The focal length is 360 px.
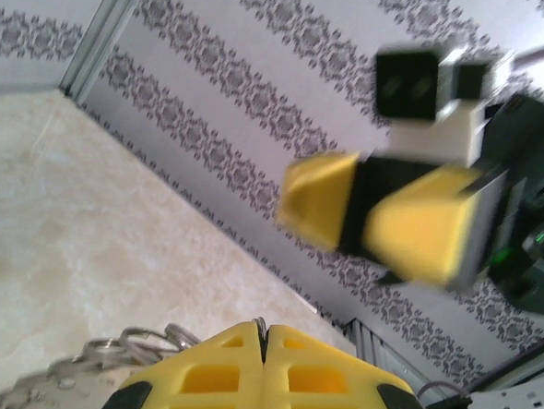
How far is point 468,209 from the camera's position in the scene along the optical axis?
0.464ft

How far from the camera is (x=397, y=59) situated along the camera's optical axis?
20.3 centimetres

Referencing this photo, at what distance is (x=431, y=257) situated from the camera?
141mm

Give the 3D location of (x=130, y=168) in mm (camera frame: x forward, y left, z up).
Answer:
(596, 235, 60)

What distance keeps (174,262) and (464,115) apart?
0.407 metres

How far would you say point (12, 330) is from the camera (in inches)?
11.69

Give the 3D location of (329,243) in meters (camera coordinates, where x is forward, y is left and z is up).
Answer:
(0.208, -0.033, -0.022)

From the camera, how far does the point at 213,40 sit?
0.632 m

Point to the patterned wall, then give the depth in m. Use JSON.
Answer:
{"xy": [249, 126], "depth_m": 0.669}

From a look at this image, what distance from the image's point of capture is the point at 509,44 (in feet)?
1.838

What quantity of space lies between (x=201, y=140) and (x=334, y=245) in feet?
1.738

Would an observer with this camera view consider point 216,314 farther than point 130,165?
No

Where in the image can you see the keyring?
(111, 351)

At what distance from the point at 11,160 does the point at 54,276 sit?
0.578ft

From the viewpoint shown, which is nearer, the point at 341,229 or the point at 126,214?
the point at 341,229

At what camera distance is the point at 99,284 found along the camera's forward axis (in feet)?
1.280

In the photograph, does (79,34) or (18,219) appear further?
(79,34)

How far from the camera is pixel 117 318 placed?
14.78 inches

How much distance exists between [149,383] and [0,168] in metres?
0.465
